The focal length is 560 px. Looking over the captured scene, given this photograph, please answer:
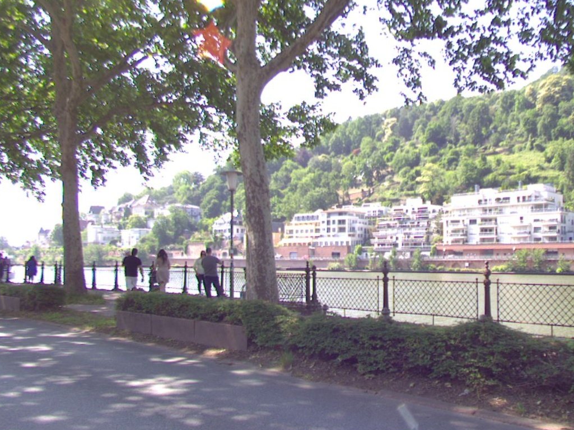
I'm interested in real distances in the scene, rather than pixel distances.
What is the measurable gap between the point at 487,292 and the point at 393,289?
7.34ft

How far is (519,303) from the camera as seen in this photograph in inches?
378

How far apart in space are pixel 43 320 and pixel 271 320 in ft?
26.9

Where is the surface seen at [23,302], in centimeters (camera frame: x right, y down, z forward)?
(-715, 238, 1637)

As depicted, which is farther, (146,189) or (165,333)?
(146,189)

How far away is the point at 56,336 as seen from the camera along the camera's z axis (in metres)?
11.8

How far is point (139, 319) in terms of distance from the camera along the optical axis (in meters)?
11.4

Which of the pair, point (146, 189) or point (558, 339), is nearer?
point (558, 339)

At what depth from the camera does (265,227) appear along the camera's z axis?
11900 millimetres

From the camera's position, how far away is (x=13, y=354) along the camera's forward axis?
946 cm

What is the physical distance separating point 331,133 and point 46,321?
40.9 feet

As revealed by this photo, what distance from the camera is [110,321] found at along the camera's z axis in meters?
14.0

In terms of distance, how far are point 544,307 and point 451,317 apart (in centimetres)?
193

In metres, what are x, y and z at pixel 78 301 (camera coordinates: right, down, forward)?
(-6.65, 2.75, 18.99)

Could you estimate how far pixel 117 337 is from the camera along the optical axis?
11.4 meters

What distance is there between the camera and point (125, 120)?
29657mm

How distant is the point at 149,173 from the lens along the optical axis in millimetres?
32273

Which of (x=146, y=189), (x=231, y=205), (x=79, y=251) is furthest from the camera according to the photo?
(x=146, y=189)

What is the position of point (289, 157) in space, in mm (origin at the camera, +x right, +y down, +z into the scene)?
(162, -2295, 23283)

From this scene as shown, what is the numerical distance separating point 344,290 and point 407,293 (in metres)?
1.83

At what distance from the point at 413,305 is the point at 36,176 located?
38.6m

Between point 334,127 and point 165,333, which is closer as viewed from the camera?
point 165,333

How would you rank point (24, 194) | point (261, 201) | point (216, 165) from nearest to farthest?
point (261, 201) → point (216, 165) → point (24, 194)
